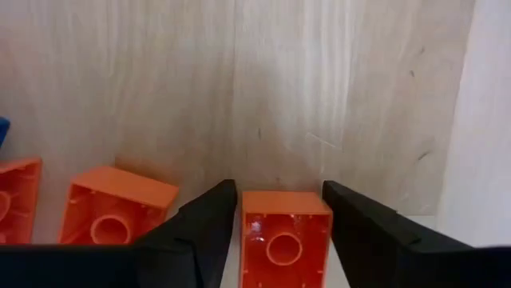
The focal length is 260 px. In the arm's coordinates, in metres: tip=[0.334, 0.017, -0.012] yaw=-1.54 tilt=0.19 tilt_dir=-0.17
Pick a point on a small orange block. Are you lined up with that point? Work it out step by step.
Small orange block: at (286, 224)
Going straight down, the gripper lands at: (281, 189)
Gap right in the image ≈ -0.001 m
Gap up in the image ≈ -0.005 m
Image right, in the arm's axes = (cos(yaw), sin(yaw)) = (cos(-1.54), sin(-1.54)) = (0.031, -1.000)
Image up, in the arm's axes = (-sin(yaw), cos(yaw)) = (1.000, 0.031)
Move = gap right · image right + gap up · image up = -0.001 · (0.031, -1.000) + (-0.005) · (1.000, 0.031) = (-0.005, 0.001) m
Target = tip + move = (0.334, 0.017) + (-0.005, 0.001) = (0.329, 0.018) m
Length of the move = √((-0.005)² + 0.001²) = 0.005 m
Lined up (within 0.02 m)? 0.005 < 0.02, so yes
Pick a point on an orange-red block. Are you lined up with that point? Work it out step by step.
Orange-red block: at (20, 171)
Going straight down, the gripper lands at: (281, 189)
Gap right in the image ≈ -0.099 m
Gap up in the image ≈ 0.011 m
Image right, in the arm's axes = (cos(yaw), sin(yaw)) = (cos(-1.54), sin(-1.54)) = (0.031, -1.000)
Image up, in the arm's axes = (-sin(yaw), cos(yaw)) = (1.000, 0.031)
Move = gap right · image right + gap up · image up = -0.099 · (0.031, -1.000) + 0.011 · (1.000, 0.031) = (0.008, 0.099) m
Target = tip + move = (0.334, 0.017) + (0.008, 0.099) = (0.342, 0.116) m
Length of the move = √(0.008² + 0.099²) = 0.099 m
Lined up (within 0.02 m)? 0.099 ≥ 0.02, so no
